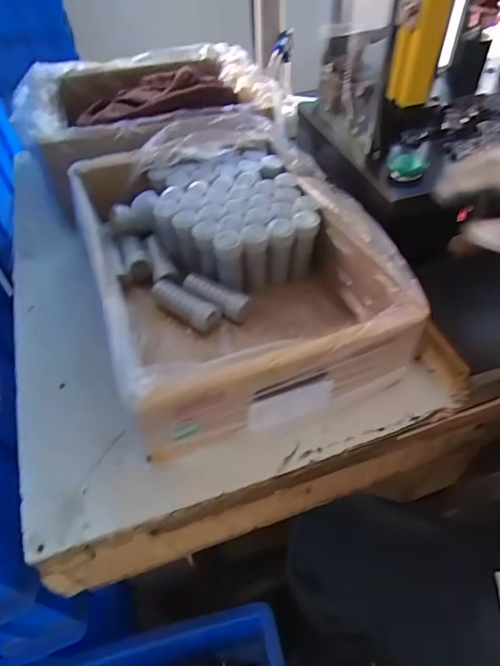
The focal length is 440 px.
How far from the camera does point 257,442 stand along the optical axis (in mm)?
402

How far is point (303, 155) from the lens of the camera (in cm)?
57.6

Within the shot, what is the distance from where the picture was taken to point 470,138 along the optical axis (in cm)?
51.4

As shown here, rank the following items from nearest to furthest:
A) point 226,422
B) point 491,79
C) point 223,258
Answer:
point 226,422, point 223,258, point 491,79

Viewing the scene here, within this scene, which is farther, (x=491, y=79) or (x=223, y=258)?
(x=491, y=79)

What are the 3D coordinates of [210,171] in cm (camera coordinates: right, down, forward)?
(-4.9, -20.0, 54.9)

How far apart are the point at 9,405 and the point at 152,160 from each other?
1.071 feet

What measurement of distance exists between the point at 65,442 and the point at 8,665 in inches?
13.57

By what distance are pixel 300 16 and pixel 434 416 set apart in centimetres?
79.6

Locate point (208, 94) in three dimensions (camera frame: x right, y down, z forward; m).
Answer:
(-0.055, -0.314, 0.584)

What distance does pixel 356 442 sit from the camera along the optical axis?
16.37 inches

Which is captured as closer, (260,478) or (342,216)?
(260,478)

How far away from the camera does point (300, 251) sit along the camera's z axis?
20.03 inches

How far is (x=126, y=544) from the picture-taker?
1.290 ft

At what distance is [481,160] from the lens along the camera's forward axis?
0.40 meters

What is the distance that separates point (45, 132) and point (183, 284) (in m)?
0.26

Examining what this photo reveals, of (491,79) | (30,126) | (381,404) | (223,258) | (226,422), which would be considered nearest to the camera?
(226,422)

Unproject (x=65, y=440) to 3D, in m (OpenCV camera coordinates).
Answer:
(-0.173, 0.101, 0.418)

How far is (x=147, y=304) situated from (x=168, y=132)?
0.722 feet

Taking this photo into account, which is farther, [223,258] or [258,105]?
[258,105]

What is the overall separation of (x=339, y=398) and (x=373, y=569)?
24.6 cm

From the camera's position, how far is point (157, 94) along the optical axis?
608 millimetres

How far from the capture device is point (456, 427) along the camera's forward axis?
18.49 inches
